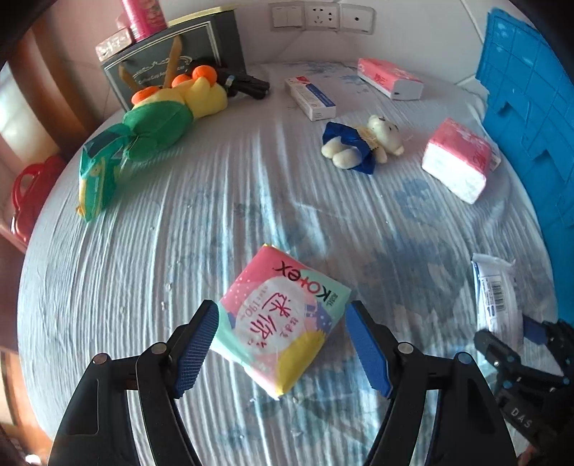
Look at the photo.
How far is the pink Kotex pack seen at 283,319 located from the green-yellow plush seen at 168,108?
Estimated: 10.8 inches.
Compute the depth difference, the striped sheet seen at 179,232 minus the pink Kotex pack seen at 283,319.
It's 3.4 inches farther away.
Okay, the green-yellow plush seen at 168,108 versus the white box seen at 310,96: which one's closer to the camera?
The green-yellow plush is closer to the camera.
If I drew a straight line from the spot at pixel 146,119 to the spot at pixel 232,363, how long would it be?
Approximately 11.2 inches.
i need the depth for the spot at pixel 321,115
Approximately 10.6 inches.
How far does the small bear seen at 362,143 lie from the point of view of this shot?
Roughly 8.1 inches from the viewpoint.
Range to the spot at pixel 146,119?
The depth is 8.0 inches.
